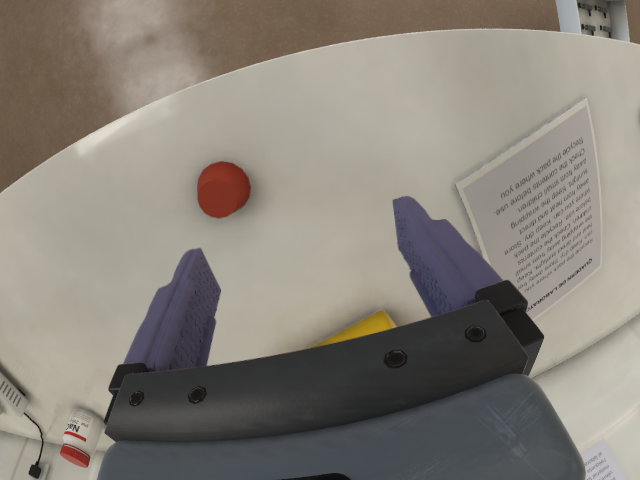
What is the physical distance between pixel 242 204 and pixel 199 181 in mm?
43

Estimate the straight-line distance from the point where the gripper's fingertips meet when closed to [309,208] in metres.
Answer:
0.14

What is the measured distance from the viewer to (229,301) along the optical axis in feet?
1.09

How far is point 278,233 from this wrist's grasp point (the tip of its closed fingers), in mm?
147

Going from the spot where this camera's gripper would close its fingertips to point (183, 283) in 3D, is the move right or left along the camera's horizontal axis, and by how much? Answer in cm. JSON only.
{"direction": "left", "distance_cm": 4.7}

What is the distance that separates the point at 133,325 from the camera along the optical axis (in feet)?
1.11

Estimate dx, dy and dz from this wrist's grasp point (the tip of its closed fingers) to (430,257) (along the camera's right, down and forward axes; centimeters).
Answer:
(4.6, 0.2, -5.2)

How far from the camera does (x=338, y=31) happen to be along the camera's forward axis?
1003 millimetres

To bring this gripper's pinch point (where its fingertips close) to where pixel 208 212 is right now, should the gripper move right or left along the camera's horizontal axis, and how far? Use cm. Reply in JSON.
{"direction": "left", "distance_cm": 8.3}

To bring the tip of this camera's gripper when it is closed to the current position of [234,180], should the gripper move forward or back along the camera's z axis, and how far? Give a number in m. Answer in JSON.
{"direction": "forward", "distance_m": 0.094}

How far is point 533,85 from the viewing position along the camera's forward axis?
0.790ft

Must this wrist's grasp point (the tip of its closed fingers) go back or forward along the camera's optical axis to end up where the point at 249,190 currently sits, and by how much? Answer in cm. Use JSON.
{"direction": "forward", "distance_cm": 11.7}

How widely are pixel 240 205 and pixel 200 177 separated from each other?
0.143 feet

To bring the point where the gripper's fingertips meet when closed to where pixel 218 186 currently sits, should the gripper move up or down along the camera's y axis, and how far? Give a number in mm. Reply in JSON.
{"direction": "up", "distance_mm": 46}

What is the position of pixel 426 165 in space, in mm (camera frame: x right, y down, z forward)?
(99, -69, 276)

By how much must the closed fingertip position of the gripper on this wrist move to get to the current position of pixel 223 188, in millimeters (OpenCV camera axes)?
(-68, -45, 88)

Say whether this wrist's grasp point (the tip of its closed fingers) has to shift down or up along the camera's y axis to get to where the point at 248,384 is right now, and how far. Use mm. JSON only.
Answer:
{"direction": "down", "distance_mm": 27}

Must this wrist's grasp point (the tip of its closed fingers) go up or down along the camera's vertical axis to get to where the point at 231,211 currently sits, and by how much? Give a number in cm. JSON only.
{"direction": "up", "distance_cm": 2.7}

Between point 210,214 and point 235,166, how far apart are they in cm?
4.7

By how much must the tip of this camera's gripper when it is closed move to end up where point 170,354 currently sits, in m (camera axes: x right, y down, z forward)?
(-0.040, 0.034, -0.063)
